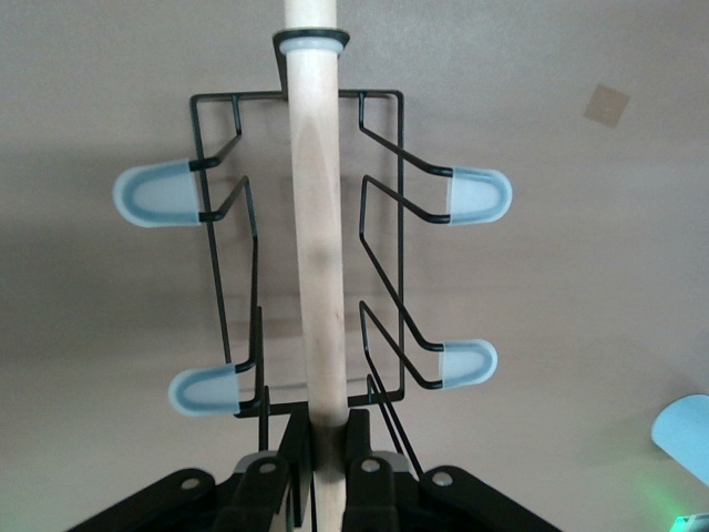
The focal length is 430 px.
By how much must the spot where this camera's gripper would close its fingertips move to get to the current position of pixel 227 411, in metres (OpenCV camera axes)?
(-0.040, -0.008, 0.001)

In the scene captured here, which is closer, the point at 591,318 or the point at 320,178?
the point at 320,178

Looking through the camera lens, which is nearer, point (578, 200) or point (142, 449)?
point (578, 200)

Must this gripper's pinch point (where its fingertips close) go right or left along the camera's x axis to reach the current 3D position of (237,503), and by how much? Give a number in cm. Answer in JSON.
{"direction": "left", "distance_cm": 1.7}

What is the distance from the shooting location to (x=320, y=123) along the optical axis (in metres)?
0.11

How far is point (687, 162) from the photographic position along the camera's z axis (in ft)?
1.11

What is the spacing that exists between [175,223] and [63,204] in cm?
20.3

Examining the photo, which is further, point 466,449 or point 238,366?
point 466,449

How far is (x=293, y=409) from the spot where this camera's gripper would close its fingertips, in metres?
0.21

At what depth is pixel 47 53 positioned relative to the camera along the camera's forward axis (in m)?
0.25

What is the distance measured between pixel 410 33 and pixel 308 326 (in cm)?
22.7

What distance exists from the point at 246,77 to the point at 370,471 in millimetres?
247

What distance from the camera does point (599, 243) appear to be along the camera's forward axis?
35.8 centimetres

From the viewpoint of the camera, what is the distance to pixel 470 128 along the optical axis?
304mm

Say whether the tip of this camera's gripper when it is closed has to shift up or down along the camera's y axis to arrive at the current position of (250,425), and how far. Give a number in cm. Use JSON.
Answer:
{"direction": "down", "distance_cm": 7.5}

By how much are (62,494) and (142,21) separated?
0.40m

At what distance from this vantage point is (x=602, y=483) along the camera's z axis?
0.48 meters

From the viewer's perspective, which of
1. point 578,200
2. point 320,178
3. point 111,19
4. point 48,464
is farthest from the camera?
point 48,464

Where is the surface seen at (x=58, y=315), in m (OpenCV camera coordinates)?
(-0.223, 0.033, 0.316)

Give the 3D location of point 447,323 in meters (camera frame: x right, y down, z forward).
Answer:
(0.076, 0.045, 0.367)

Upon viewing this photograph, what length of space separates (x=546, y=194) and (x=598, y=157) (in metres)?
0.05

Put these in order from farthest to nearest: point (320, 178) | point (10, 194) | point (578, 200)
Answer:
point (578, 200) → point (10, 194) → point (320, 178)

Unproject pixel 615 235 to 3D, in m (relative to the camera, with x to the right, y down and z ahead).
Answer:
(0.215, -0.030, 0.357)

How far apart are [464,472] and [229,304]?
10.00 inches

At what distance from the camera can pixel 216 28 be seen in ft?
0.85

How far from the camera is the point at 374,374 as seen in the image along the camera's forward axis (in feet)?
1.16

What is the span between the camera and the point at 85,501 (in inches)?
15.33
